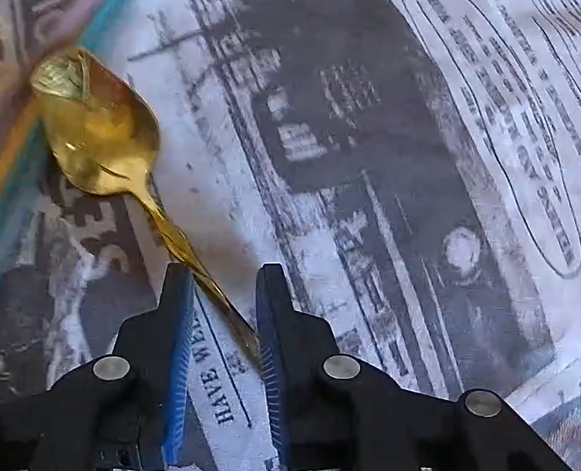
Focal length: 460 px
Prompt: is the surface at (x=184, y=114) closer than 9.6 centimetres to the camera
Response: no

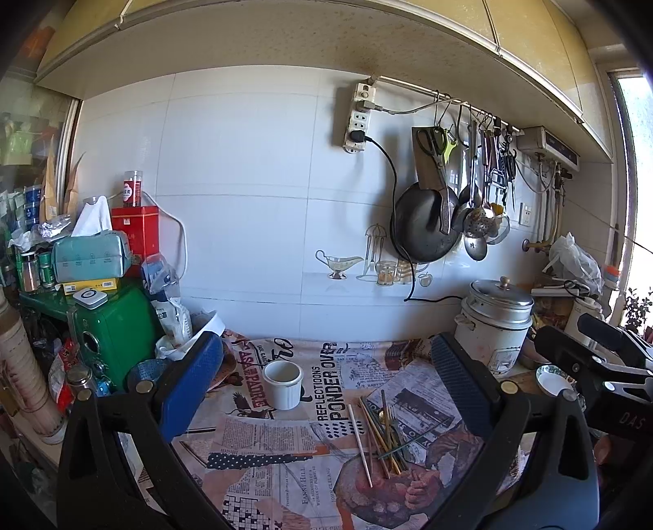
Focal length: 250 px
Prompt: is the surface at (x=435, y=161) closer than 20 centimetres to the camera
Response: no

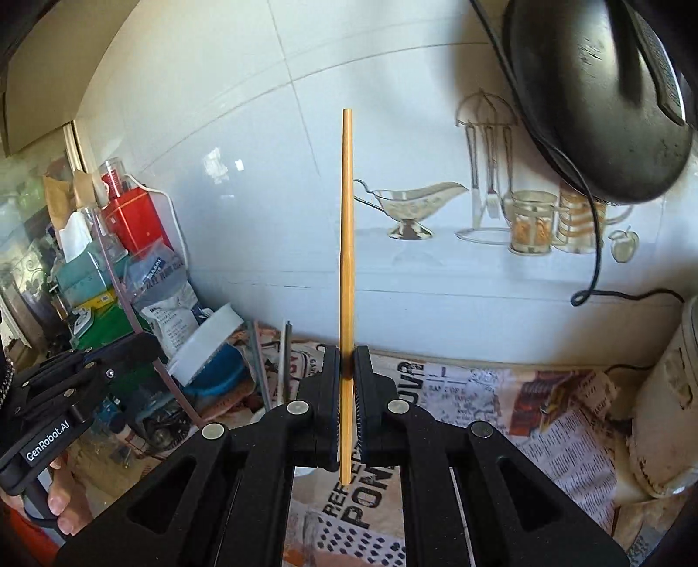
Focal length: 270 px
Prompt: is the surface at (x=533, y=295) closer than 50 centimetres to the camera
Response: yes

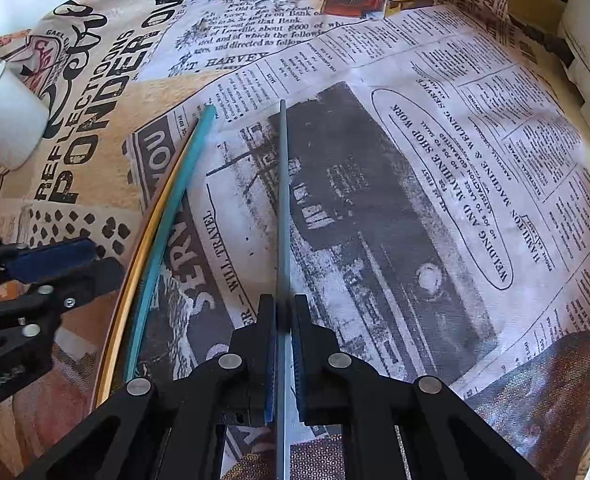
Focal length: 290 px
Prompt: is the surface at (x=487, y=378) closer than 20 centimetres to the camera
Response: yes

